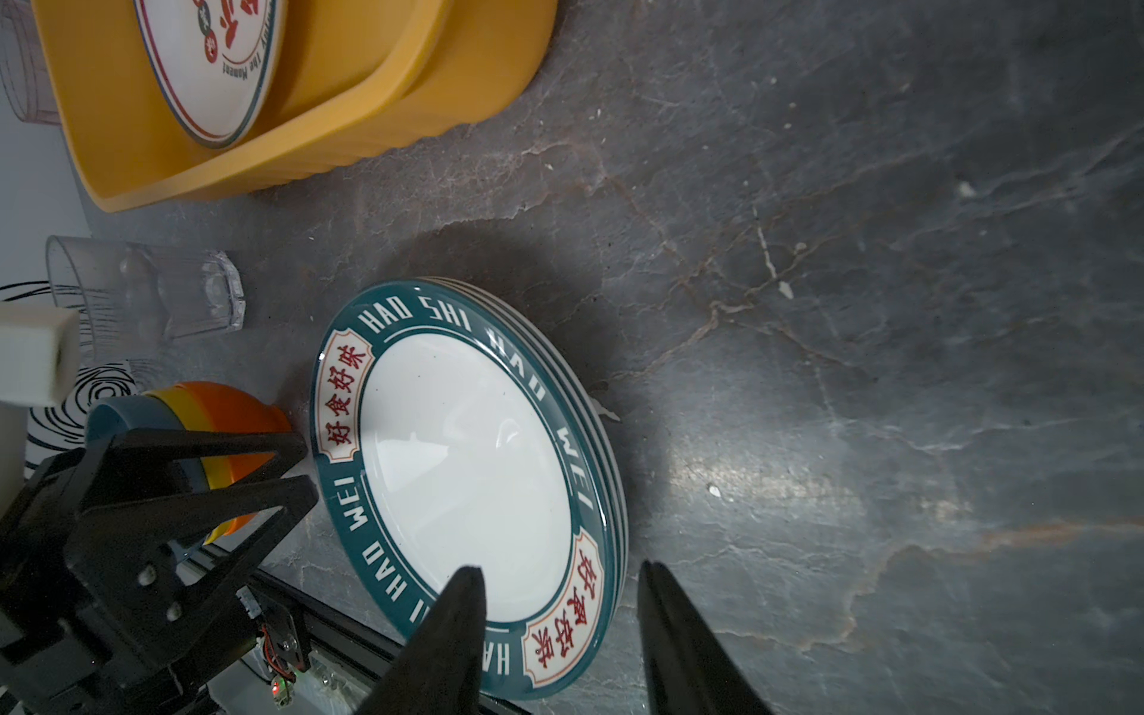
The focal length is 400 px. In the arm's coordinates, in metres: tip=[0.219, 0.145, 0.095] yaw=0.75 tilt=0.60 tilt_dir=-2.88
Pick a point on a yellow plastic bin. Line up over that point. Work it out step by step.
Yellow plastic bin: at (391, 70)
Where the gripper would land: (662, 444)
Offset right in the image ≈ -0.057 m
Offset up in the image ≈ 0.118 m
Image right, in the arm's axes = (cos(yaw), sin(yaw)) = (cos(0.75), sin(0.75)) = (0.732, 0.682)
Image up, in the arm's axes = (-sin(yaw), cos(yaw)) = (-0.682, 0.732)
Move = offset right × image right + offset up × image up = -0.057 × (0.732, 0.682) + 0.118 × (-0.682, 0.732) = (-0.122, 0.048) m
New position = tip + move = (0.219, 0.145) + (-0.122, 0.048) = (0.097, 0.193) m
Distance to move = √((-0.122)² + 0.048²) = 0.131 m
Lined up before the move (within 0.02 m)? 0.131 ≥ 0.02, so no
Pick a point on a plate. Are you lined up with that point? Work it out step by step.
Plate: at (212, 43)
Where the gripper would land: (662, 444)
Offset right in the image ≈ -0.299 m
Offset up in the image ≈ 0.203 m
Image right, in the arm's axes = (cos(yaw), sin(yaw)) = (cos(0.75), sin(0.75)) = (0.732, 0.682)
Image up, in the arm's axes = (-sin(yaw), cos(yaw)) = (-0.682, 0.732)
Move = offset right × image right + offset up × image up = -0.299 × (0.732, 0.682) + 0.203 × (-0.682, 0.732) = (-0.357, -0.055) m
New position = tip + move = (0.219, 0.145) + (-0.357, -0.055) = (-0.138, 0.090) m
Distance to move = √((-0.357)² + (-0.055)²) = 0.361 m
Lined up (within 0.02 m)? 0.361 ≥ 0.02, so no
